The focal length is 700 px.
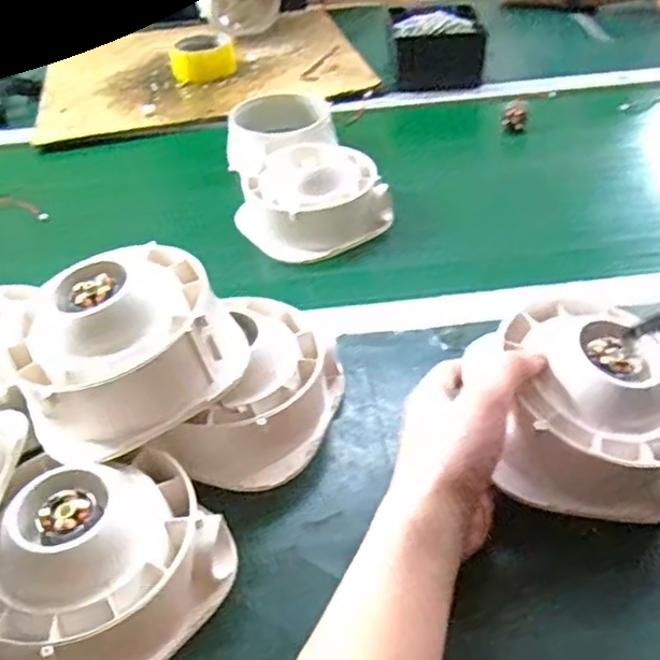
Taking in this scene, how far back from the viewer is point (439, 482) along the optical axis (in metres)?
0.347

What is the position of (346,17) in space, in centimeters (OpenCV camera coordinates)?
(2.9, -54.4, 121.7)

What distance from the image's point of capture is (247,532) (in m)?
0.436

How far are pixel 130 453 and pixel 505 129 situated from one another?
0.625m

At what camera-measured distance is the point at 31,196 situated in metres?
0.768

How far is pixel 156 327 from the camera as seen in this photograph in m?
0.410

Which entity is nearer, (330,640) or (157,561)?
(330,640)

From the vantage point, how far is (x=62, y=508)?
14.46 inches

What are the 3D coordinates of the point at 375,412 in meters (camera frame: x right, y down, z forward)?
(0.032, 0.058, 0.491)

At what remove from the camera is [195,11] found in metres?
1.105

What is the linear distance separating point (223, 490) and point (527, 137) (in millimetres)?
597

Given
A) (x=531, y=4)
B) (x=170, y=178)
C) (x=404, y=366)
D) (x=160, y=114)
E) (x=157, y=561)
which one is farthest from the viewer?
(x=531, y=4)

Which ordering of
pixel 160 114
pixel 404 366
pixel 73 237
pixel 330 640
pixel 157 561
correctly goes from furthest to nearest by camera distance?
pixel 160 114, pixel 73 237, pixel 404 366, pixel 157 561, pixel 330 640

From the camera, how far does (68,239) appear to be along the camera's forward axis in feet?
2.305

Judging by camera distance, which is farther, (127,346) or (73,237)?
(73,237)

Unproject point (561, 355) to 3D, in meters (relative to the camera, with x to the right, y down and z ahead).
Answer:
(0.135, 0.015, 0.406)

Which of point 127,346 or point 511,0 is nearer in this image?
point 127,346

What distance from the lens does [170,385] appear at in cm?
41.2

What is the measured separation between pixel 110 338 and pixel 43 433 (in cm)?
7.5

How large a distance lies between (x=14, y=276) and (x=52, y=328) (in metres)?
0.276

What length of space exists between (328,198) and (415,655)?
1.438 ft

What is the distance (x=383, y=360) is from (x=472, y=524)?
18.2 cm

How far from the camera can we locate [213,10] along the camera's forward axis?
3.476ft
